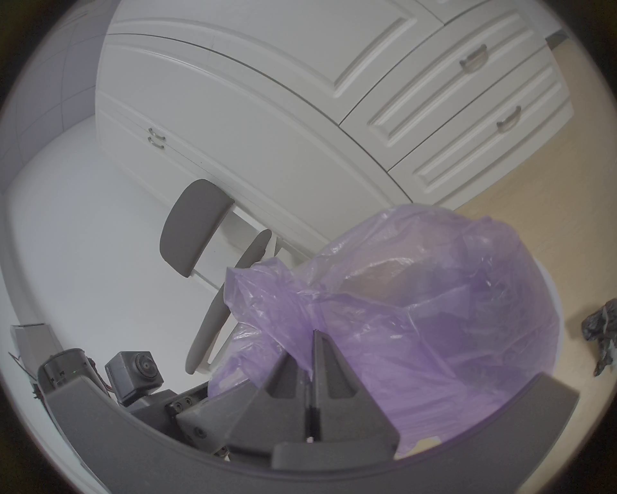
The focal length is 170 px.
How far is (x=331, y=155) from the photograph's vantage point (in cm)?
42.8

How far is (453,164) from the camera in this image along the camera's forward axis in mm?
340

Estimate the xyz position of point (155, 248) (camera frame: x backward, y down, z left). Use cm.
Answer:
(-75.9, 0.7, 89.2)

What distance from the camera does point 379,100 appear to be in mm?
295

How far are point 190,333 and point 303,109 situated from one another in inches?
42.92

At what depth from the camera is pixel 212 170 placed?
54.2cm

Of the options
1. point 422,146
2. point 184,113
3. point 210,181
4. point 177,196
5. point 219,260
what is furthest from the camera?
point 219,260

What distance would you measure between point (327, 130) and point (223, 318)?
1.626ft

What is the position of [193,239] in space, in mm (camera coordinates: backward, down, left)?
(-562, -32, 440)

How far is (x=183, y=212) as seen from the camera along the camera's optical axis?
0.539 meters

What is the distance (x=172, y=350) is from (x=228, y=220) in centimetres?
75.6

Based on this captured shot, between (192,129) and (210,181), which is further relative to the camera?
(210,181)

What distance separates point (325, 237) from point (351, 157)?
0.324 metres

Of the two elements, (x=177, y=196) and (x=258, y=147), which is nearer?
(x=258, y=147)

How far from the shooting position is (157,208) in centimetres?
77.7

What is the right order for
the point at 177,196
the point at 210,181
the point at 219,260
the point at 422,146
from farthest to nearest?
the point at 219,260 → the point at 177,196 → the point at 210,181 → the point at 422,146

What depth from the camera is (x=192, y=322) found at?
74.8 centimetres

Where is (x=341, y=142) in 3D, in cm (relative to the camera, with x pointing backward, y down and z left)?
(-39.6, -27.9, -8.8)

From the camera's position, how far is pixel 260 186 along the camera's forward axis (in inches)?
21.83

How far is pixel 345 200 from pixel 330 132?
21.2 cm

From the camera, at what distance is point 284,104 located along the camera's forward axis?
1.146 feet

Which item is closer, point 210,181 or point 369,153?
point 369,153

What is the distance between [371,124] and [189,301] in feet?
3.632
